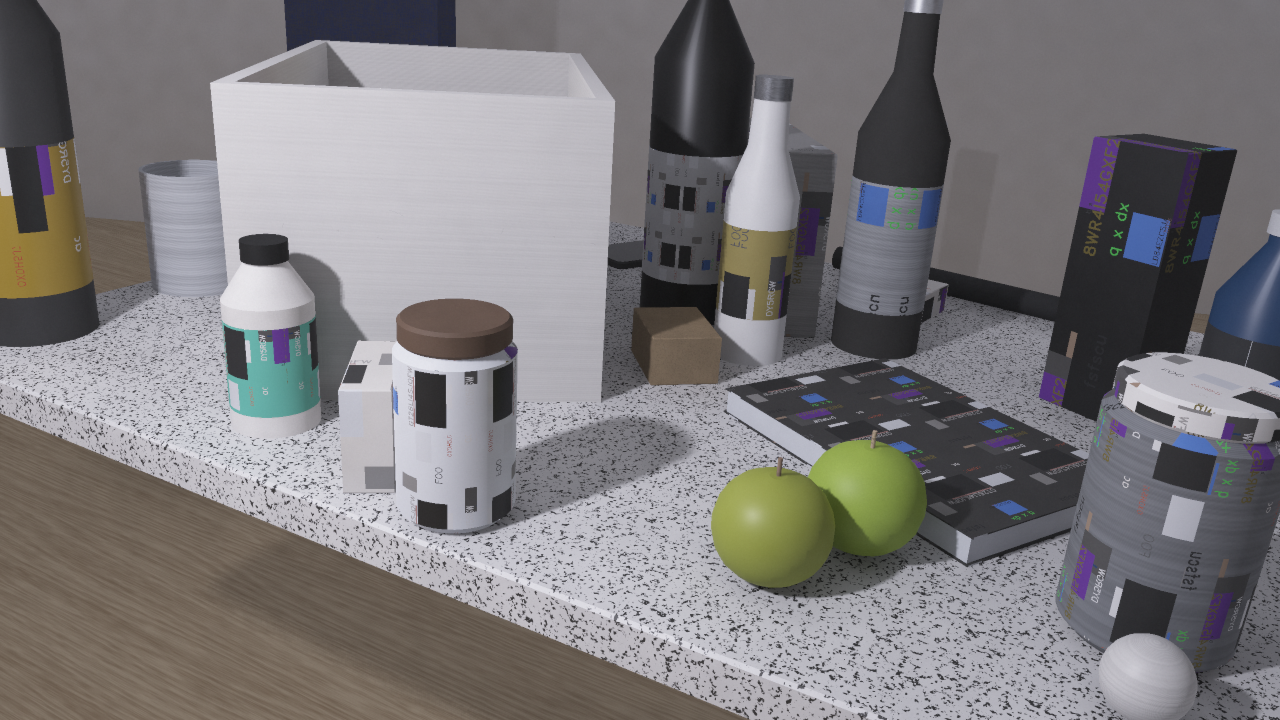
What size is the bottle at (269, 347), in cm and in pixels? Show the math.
Actual size ≈ 13.3 cm
Opposite edges: (263, 234), (275, 437)
Apparent size = √((275 − 263)² + (437 − 234)²) = 203 px
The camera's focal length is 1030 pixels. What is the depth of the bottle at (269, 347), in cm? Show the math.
Distance from the camera = focal length × actual size ÷ apparent size = 1030 × 13.3 ÷ 203 = 67.5 cm
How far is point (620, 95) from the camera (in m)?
3.591
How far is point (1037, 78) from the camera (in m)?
3.418
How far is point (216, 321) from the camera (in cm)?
88.3
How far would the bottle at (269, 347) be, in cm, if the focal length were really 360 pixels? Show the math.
Distance from the camera = focal length × actual size ÷ apparent size = 360 × 13.3 ÷ 203 = 23.6 cm
